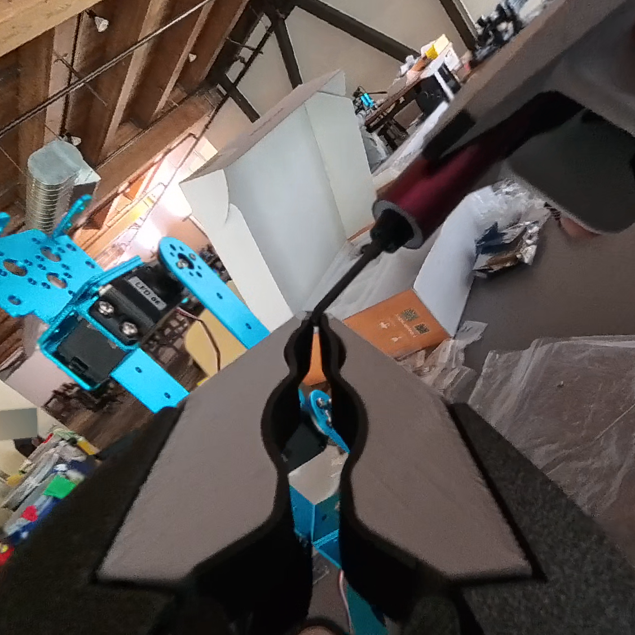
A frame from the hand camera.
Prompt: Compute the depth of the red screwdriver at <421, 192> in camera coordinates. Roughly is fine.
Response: 5 inches

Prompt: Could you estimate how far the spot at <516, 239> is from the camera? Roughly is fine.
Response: 23 inches

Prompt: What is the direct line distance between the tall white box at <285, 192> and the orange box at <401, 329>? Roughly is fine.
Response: 12 inches

